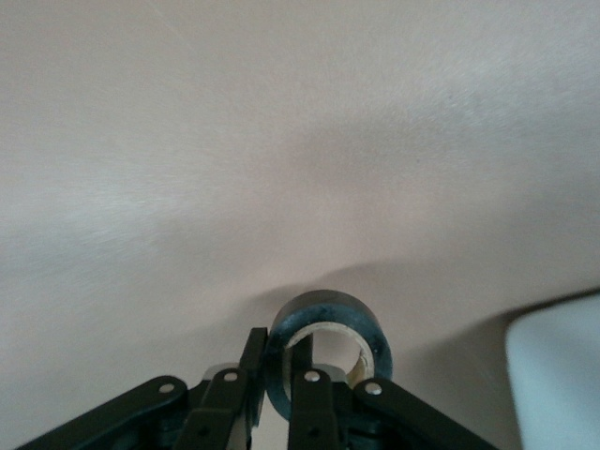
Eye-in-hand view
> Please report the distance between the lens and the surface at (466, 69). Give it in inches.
~6.5 in
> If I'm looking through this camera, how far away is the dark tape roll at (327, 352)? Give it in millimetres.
~187 mm
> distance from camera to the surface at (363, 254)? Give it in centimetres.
~18.0 cm
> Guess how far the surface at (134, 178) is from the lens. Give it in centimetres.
~17.5 cm
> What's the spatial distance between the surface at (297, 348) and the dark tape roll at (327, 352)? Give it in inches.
~2.0 in
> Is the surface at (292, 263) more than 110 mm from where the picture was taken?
yes
